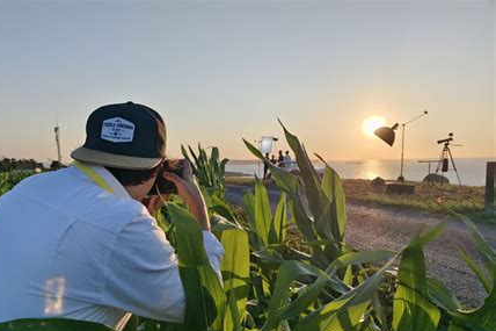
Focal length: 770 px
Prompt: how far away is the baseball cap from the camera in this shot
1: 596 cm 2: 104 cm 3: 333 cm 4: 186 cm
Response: 4

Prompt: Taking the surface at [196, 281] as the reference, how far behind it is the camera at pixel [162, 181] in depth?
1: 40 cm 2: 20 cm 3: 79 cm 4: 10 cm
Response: 1

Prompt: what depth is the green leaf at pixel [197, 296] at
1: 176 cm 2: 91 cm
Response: 1

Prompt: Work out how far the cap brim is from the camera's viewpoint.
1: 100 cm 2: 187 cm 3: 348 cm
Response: 2

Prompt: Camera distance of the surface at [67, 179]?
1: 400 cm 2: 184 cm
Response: 2

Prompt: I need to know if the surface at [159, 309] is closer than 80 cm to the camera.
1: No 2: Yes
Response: 1

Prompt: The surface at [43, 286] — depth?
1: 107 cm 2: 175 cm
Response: 2

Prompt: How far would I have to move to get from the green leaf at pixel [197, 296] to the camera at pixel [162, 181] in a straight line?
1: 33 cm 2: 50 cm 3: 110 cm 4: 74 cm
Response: 2

